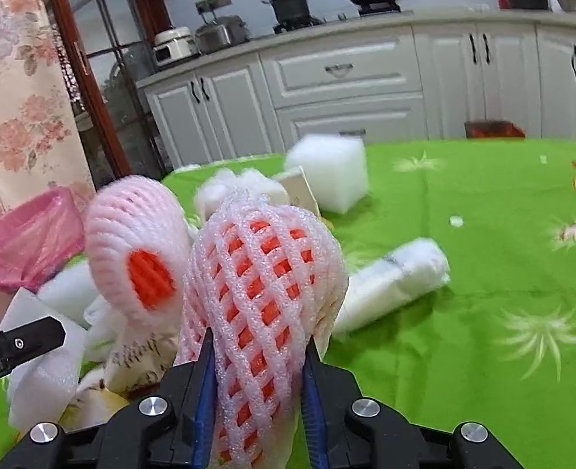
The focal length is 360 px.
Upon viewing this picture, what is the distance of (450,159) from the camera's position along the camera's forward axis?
390 mm

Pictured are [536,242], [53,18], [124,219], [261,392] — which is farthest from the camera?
[53,18]

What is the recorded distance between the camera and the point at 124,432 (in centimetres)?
6.1

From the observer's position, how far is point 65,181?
0.690 meters

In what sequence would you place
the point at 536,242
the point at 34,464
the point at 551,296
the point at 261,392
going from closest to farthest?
the point at 34,464 < the point at 261,392 < the point at 551,296 < the point at 536,242

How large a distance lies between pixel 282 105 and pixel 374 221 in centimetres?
153.6

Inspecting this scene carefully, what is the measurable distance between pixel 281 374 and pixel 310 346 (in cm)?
1.5

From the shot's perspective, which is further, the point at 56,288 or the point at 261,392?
the point at 56,288

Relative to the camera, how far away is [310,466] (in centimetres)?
14.8

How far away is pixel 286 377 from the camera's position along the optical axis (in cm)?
9.9

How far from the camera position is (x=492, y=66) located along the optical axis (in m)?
1.276

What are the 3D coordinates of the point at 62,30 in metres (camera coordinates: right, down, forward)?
(-1.180, -1.134, 1.422)

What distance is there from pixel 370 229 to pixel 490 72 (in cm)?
148.0

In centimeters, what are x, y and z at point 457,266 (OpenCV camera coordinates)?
(12.5, 2.2, 24.1)

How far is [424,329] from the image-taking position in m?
0.202

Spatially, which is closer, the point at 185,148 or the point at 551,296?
the point at 551,296

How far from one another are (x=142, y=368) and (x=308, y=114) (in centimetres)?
166.0

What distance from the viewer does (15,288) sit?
33.6 centimetres

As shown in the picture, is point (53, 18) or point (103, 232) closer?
point (103, 232)

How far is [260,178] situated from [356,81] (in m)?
1.514

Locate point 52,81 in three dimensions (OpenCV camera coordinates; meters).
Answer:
(-0.523, -0.358, 0.632)

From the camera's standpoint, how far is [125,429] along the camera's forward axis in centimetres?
6.1

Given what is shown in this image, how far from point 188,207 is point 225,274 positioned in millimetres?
362
